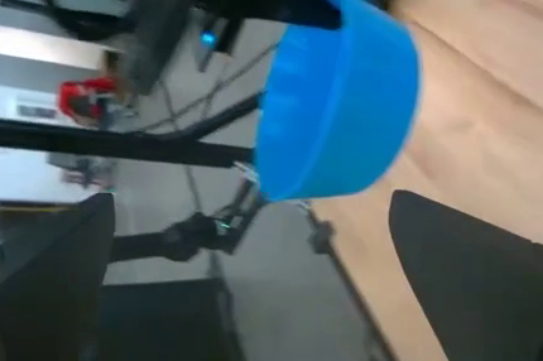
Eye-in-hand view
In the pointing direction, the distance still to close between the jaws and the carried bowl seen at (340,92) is 7 cm.
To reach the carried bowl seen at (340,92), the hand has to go right.
